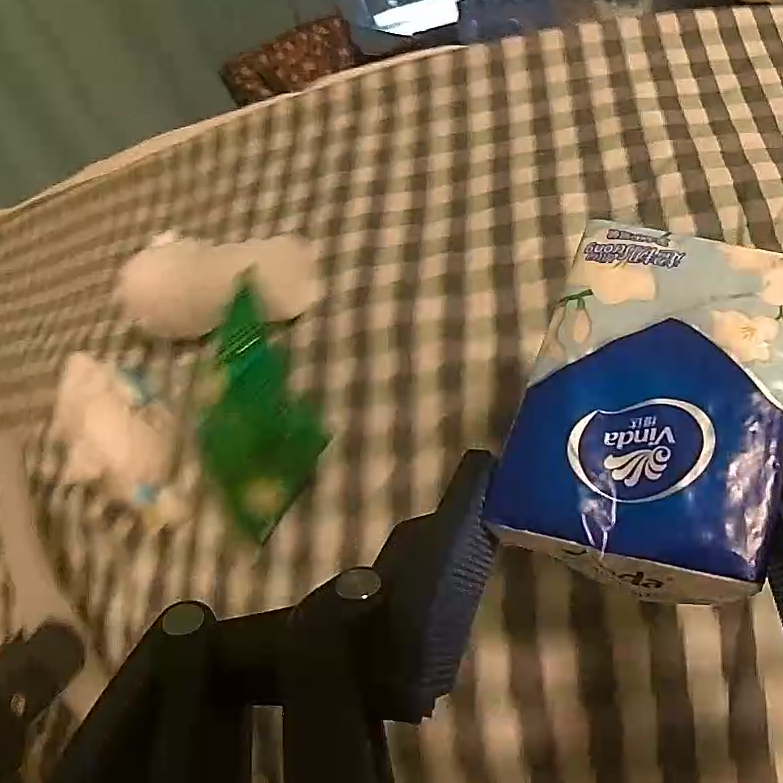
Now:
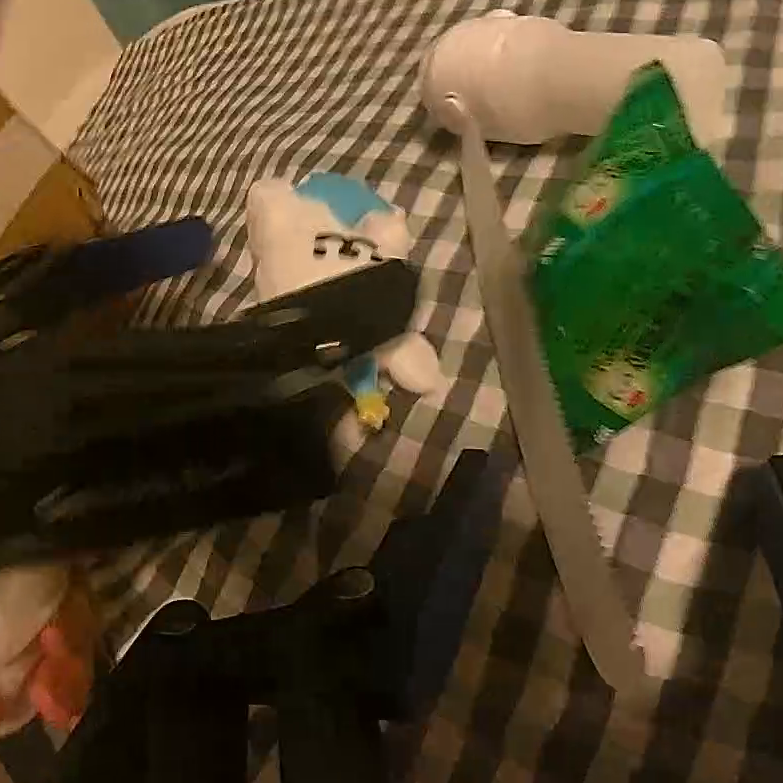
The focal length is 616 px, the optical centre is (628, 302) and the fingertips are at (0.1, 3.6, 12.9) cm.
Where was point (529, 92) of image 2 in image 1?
[185, 303]
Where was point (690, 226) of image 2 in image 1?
[259, 401]
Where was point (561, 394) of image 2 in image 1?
[234, 512]
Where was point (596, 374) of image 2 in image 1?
[245, 494]
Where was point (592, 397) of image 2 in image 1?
[246, 511]
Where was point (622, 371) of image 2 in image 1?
[258, 496]
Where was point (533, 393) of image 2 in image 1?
[225, 514]
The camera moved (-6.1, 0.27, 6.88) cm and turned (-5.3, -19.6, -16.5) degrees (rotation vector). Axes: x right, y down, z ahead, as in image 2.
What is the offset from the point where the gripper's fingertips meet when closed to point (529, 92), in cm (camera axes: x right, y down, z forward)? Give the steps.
In image 1: (185, 303)
Lens distortion: too large to triangulate
Estimated depth ~ 17.7 cm
Right of the camera ~ -3.0 cm
Down from the camera ~ -6.4 cm
Offset = (right, down, depth) - fingertips = (-3.0, -6.4, 17.7) - (0.1, 3.6, 12.9) = (-3.1, -10.0, 4.8) cm
Between the fingers? no
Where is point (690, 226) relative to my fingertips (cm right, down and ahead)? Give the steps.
In image 1: (259, 401)
Lens distortion: too large to triangulate
Estimated depth ~ 11.5 cm
Right of the camera = (x - centre x) * depth / focal length = (690 - 628) * 11.5 / 616 = 1.2 cm
Down from the camera = (y - centre y) * depth / focal length = (226 - 302) * 11.5 / 616 = -1.4 cm
Offset = (right, down, depth) - fingertips = (1.2, -1.4, 11.5) - (0.1, 3.6, 12.9) = (1.1, -5.0, -1.4) cm
Between the fingers? no
